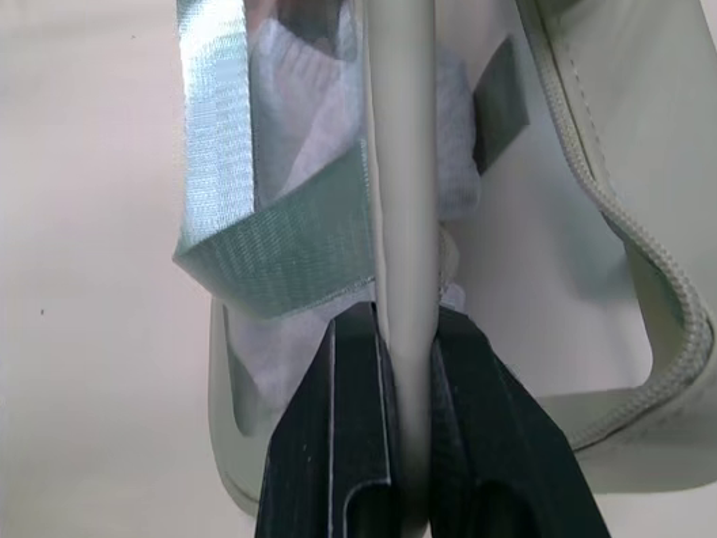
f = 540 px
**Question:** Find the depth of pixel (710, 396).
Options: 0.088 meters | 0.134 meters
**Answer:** 0.088 meters

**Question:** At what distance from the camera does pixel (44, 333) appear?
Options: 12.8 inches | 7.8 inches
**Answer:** 7.8 inches

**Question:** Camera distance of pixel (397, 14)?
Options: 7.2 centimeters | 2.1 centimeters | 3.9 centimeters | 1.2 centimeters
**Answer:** 7.2 centimeters

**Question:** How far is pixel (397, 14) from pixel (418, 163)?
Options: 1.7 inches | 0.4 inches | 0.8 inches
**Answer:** 0.8 inches

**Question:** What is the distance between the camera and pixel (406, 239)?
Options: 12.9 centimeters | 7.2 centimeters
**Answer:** 7.2 centimeters

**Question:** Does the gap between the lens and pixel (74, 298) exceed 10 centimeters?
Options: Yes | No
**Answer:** Yes

